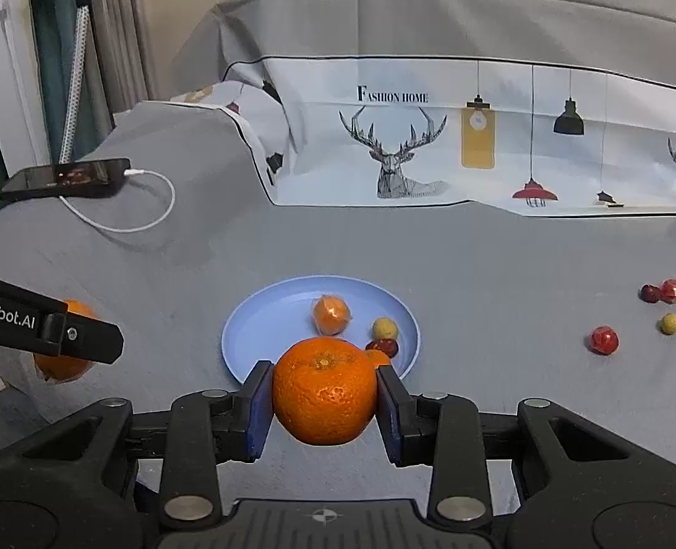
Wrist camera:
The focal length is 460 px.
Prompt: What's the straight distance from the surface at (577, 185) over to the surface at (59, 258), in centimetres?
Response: 76.8 centimetres

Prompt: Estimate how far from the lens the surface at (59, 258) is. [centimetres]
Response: 37.8 centimetres

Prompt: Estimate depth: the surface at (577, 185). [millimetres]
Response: 716 millimetres

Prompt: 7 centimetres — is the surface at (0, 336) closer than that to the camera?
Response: no

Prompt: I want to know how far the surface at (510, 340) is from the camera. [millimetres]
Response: 465 millimetres

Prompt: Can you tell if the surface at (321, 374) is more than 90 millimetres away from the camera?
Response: yes

